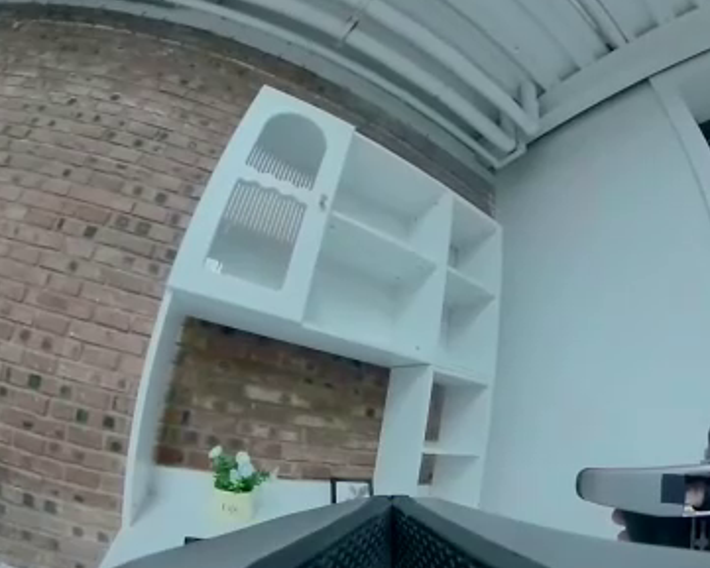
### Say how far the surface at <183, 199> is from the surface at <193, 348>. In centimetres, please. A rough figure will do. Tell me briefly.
50 cm

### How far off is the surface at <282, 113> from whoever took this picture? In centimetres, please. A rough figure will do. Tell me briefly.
About 82 cm.

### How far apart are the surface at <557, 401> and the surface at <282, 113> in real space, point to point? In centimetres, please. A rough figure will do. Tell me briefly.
That's roughly 139 cm.

